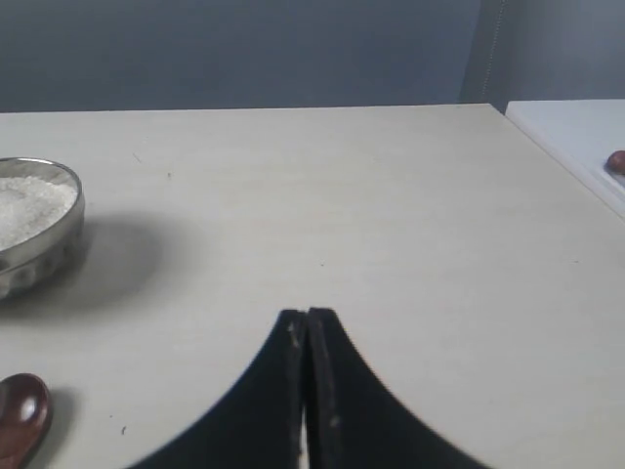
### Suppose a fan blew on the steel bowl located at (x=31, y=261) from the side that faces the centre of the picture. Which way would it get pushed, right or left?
left

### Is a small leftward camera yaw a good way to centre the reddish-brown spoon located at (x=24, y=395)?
yes

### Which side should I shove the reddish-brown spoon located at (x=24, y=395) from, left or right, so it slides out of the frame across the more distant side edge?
left

